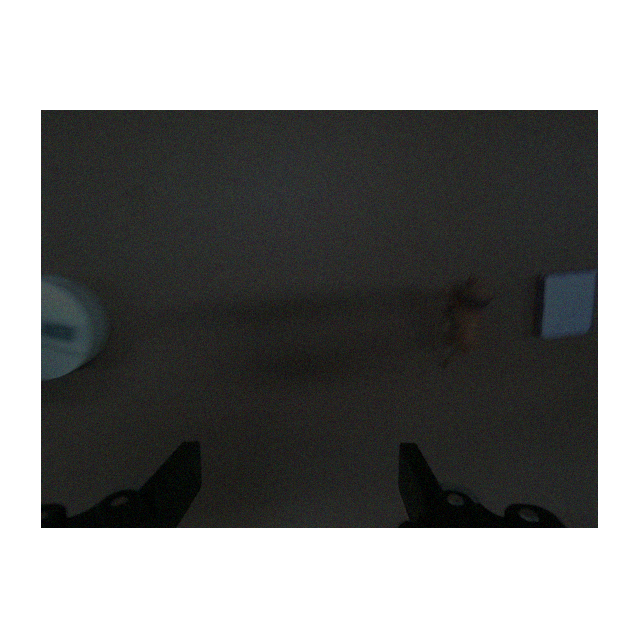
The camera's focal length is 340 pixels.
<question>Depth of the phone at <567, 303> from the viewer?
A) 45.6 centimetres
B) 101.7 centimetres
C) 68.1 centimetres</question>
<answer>A) 45.6 centimetres</answer>
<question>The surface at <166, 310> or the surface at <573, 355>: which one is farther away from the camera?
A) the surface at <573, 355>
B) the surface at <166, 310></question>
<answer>A) the surface at <573, 355></answer>
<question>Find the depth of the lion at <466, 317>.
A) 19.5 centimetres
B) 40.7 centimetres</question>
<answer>B) 40.7 centimetres</answer>
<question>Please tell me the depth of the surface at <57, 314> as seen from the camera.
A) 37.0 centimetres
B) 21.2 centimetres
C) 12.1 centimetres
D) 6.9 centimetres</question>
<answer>A) 37.0 centimetres</answer>
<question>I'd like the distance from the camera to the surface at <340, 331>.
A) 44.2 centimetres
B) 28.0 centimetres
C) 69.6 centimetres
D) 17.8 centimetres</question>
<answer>A) 44.2 centimetres</answer>
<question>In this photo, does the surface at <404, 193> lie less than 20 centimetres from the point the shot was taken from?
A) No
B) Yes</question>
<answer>A) No</answer>
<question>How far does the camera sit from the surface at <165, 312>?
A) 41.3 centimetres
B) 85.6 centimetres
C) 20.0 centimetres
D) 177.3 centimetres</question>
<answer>A) 41.3 centimetres</answer>
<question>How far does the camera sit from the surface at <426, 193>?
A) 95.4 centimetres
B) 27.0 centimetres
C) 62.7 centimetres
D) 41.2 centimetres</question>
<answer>D) 41.2 centimetres</answer>
